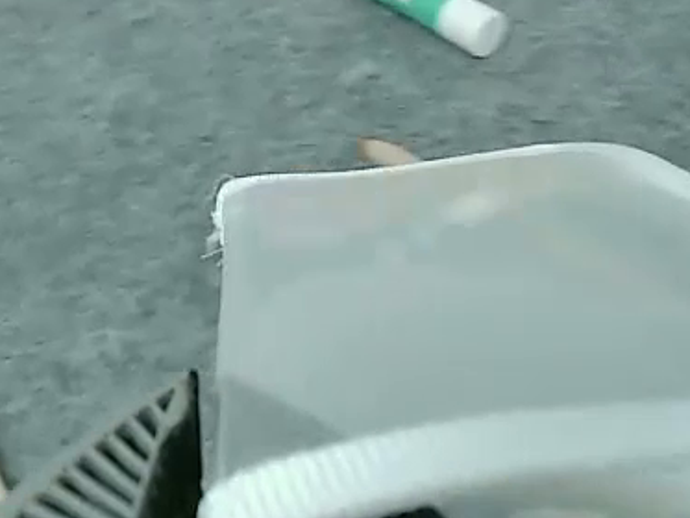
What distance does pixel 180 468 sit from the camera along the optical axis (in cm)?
11.4

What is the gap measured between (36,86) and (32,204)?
7.4 cm

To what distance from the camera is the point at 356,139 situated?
353 millimetres

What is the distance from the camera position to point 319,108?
1.197 ft

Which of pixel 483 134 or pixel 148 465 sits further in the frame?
pixel 483 134

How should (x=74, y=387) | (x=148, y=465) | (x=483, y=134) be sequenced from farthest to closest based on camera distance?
(x=483, y=134) → (x=74, y=387) → (x=148, y=465)

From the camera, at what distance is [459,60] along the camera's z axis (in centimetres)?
38.4

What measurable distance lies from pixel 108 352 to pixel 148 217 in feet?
0.216

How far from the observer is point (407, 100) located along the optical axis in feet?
1.202

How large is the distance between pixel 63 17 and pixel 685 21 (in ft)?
0.970

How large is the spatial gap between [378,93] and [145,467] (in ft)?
0.944

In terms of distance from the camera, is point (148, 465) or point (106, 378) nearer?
point (148, 465)

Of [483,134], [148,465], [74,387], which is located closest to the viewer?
[148,465]

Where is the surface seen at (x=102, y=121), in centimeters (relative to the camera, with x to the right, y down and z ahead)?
(-10.8, -6.1, 36.5)

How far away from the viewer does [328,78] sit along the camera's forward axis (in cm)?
37.7

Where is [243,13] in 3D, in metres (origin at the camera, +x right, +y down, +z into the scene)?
(-0.050, -0.120, 0.408)

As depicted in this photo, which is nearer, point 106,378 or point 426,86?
point 106,378

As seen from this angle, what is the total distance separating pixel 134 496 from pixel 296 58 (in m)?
0.314

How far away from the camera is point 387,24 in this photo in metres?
0.401

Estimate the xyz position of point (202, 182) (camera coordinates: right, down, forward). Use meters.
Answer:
(-0.059, -0.032, 0.342)

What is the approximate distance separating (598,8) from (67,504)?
0.371 metres

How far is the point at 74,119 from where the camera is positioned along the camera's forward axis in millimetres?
367

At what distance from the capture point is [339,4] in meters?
0.411
